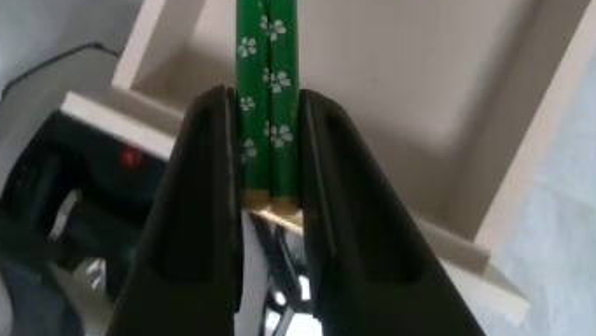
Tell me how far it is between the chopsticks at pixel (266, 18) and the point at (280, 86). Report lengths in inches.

0.7

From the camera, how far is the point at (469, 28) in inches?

24.6

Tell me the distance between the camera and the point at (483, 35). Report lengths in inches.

24.6

